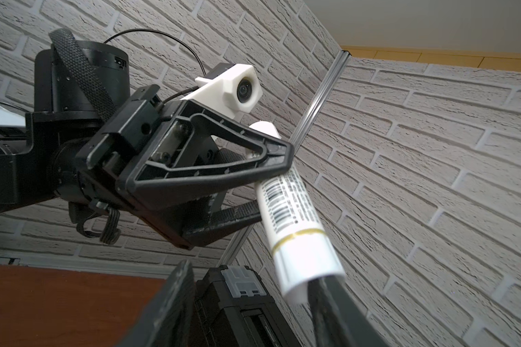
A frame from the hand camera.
fingertip distance (the glue stick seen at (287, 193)) ... 3 centimeters
